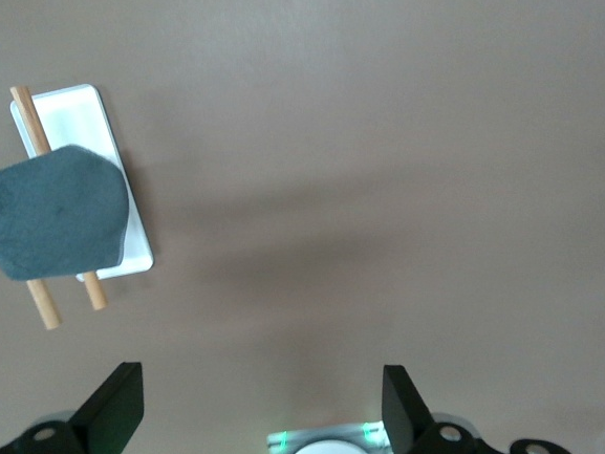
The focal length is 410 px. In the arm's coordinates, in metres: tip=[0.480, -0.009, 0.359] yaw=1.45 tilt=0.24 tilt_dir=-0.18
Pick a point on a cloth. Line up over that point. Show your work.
Cloth: pixel (52, 212)
Going straight down, the gripper lands at: (285, 175)
Error right in the picture ~ -0.228 m
Error up in the picture ~ -0.005 m
Picture right, in the arm's axes = (cos(yaw), sin(yaw)) = (cos(1.45), sin(1.45)) = (0.121, 0.993)
Picture up, in the arm's axes = (-sin(yaw), cos(yaw)) = (-0.993, 0.121)
Move = error right * picture right + error up * picture up = -0.228 * (0.121, 0.993) + (-0.005) * (-0.993, 0.121) = (-0.023, -0.227) m
Target = tip + move = (0.480, -0.009) + (-0.023, -0.227) = (0.457, -0.236) m
Length of the move = sqrt((-0.023)**2 + (-0.227)**2) = 0.228 m
Lined up before the move (within 0.02 m)? 0.228 >= 0.02, so no
